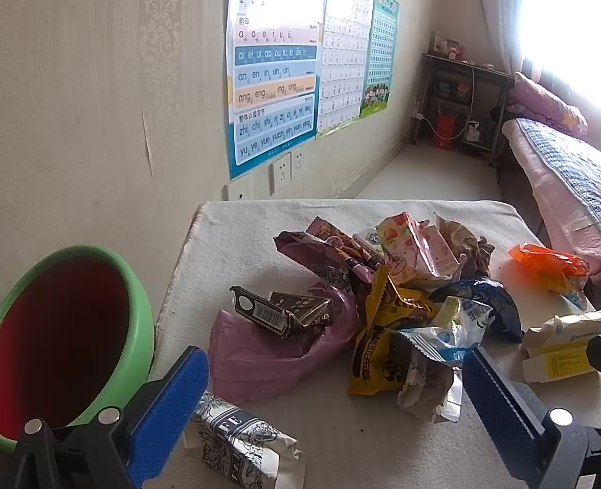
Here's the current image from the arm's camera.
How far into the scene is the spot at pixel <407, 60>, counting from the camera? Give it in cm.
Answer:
159.7 cm.
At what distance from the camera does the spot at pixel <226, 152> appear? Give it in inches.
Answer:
25.3 in.
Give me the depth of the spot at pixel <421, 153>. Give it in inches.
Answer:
81.5 in.
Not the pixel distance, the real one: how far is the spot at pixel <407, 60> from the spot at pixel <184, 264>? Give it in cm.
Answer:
185.4 cm.
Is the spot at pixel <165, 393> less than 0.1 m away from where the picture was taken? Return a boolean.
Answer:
True
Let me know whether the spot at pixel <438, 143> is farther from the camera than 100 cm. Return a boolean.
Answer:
True
